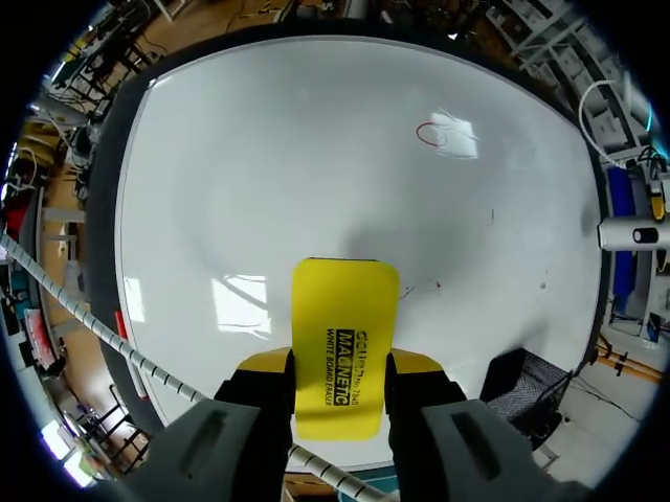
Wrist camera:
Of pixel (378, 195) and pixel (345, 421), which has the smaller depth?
From the camera's viewpoint, the closer of pixel (378, 195) and pixel (345, 421) is pixel (345, 421).

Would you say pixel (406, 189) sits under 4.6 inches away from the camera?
No

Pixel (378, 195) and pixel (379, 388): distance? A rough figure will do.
Pixel (378, 195) and pixel (379, 388) sit about 6 inches from each other.

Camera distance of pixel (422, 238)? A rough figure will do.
Pixel (422, 238) appears at a camera distance of 8 inches.

